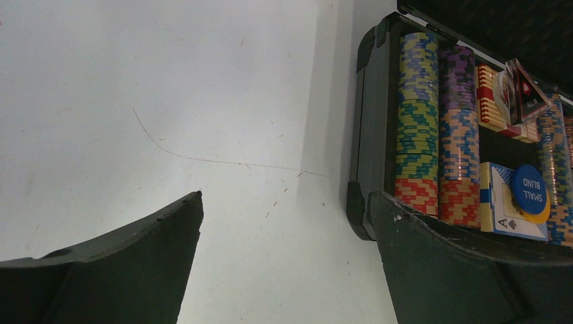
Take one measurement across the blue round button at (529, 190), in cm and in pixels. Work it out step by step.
Actual size ≈ 4.9 cm
Edges: (519, 167), (540, 213)
Size in pixels = √((540 - 519)² + (213 - 167)²) = 51 px
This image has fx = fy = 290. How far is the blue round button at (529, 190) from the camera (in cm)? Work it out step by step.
Depth = focal length × actual size / size in pixels = 290 × 4.9 / 51 = 27.9 cm
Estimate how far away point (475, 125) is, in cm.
26.1
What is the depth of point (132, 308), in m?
0.082
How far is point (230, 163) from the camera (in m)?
0.232
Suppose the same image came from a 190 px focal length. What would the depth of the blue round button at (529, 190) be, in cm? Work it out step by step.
Depth = focal length × actual size / size in pixels = 190 × 4.9 / 51 = 18.3 cm
